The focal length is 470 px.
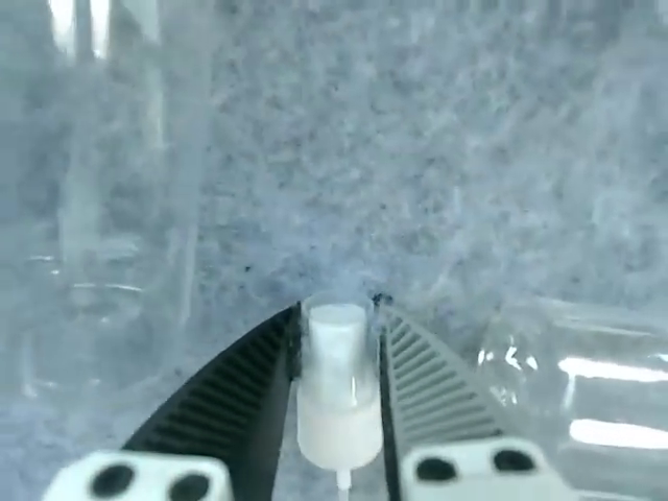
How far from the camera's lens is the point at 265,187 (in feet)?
0.355

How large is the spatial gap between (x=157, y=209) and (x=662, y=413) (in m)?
0.150

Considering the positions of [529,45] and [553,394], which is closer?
[529,45]

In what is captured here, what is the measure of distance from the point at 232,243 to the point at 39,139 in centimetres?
4.8

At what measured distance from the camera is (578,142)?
101 millimetres

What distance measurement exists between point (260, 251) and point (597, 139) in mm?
80

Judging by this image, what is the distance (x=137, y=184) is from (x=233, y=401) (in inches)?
2.12

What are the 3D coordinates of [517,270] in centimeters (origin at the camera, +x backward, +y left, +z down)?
(-11.6, -4.5, 0.5)

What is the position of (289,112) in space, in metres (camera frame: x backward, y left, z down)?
(-0.100, 0.009, -0.029)

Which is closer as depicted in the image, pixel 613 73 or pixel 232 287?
pixel 613 73

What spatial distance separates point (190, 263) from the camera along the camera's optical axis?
0.388 feet

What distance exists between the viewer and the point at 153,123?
0.102m

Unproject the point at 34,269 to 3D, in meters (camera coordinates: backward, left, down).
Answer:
(-0.120, 0.076, 0.005)

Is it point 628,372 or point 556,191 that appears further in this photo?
point 628,372

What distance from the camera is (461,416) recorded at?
0.287ft

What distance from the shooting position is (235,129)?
0.336 feet

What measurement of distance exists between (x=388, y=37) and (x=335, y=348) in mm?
72

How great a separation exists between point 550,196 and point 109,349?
0.121 meters

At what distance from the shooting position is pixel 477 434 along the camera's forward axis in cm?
8.3

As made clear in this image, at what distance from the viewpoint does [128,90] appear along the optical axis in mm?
99

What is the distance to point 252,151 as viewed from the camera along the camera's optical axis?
104 mm
